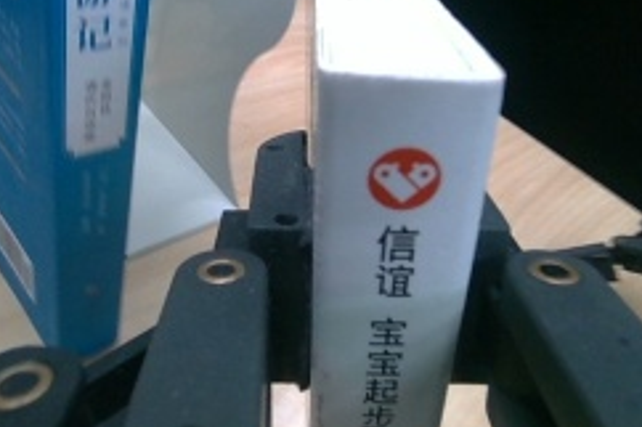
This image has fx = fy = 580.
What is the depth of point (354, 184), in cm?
6.2
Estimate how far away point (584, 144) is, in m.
1.175
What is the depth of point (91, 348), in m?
0.250
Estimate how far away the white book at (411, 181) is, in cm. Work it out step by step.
Real size ≈ 1.8 cm
Edge pixels: (315, 181), (482, 181)
Size in the image = 482 − 315 = 167 px
Depth = focal length × real size / size in the image = 580 × 1.8 / 167 = 6.3 cm
